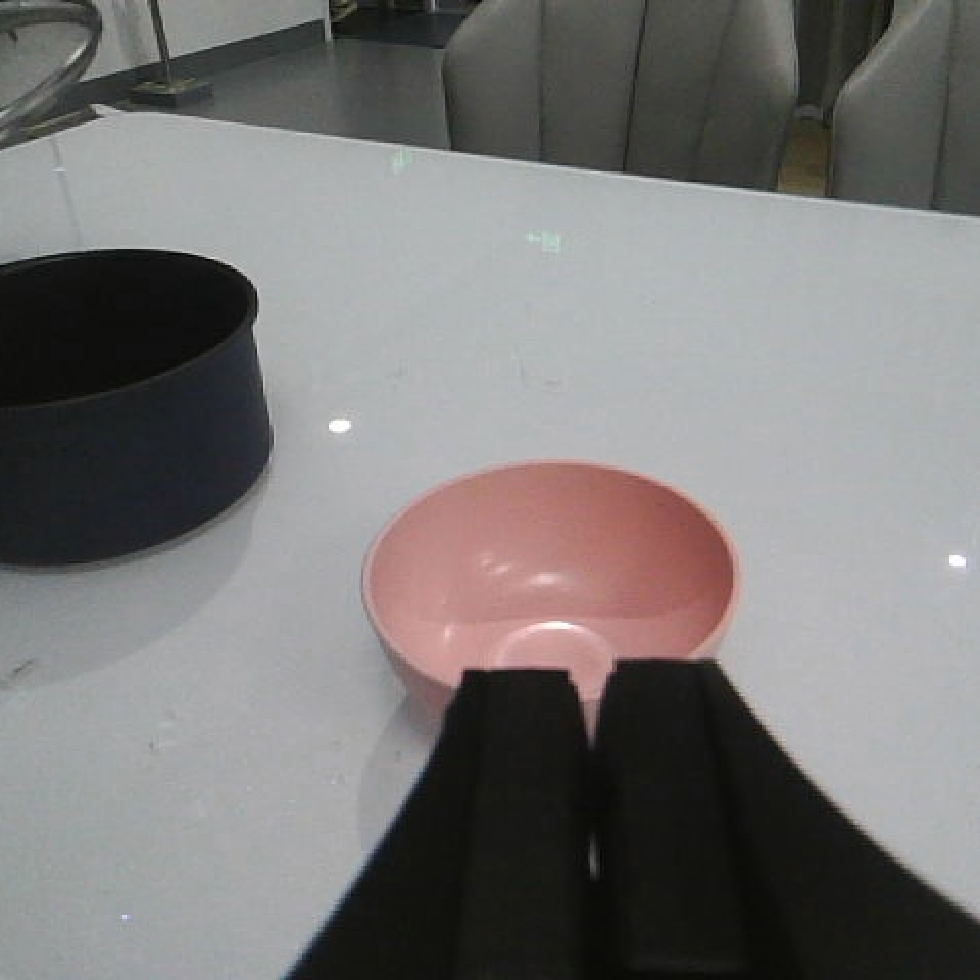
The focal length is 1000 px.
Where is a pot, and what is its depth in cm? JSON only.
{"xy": [94, 419], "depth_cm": 40.8}
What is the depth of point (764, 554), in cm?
46.1
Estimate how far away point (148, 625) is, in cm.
41.9
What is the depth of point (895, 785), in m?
0.353
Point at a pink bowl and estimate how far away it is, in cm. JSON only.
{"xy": [576, 566], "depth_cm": 42.2}
